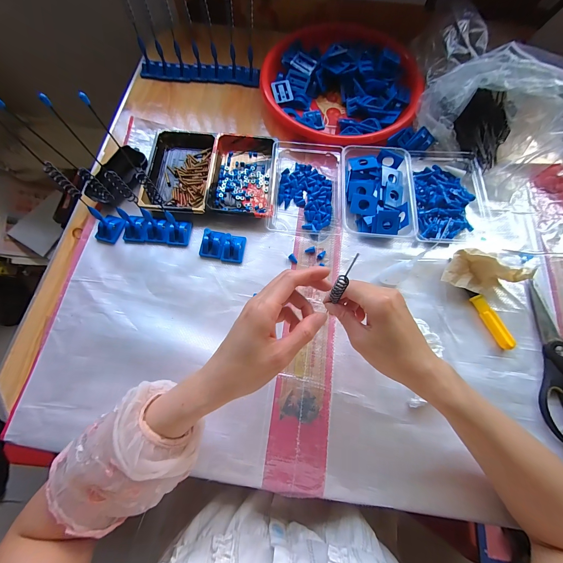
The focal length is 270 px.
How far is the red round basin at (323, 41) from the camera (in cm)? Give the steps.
Opposite edges: (259, 83), (424, 83)
Actual size ≈ 31.2 cm
Size in the image = 424 − 259 = 165 px
Depth = focal length × actual size / size in the image = 270 × 31.2 / 165 = 51.1 cm
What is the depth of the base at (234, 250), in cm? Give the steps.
Opposite edges: (235, 235), (230, 263)
Actual size ≈ 4.3 cm
Size in the image = √((235 − 230)² + (263 − 235)²) = 28 px
Depth = focal length × actual size / size in the image = 270 × 4.3 / 28 = 41.5 cm
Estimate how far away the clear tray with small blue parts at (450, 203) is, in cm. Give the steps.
Opposite edges: (448, 152), (448, 242)
Actual size ≈ 15.1 cm
Size in the image = 242 − 152 = 90 px
Depth = focal length × actual size / size in the image = 270 × 15.1 / 90 = 45.3 cm
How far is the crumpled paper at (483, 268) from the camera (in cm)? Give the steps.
Opposite edges: (455, 252), (532, 278)
Actual size ≈ 11.6 cm
Size in the image = √((532 − 455)² + (278 − 252)²) = 81 px
Depth = focal length × actual size / size in the image = 270 × 11.6 / 81 = 38.7 cm
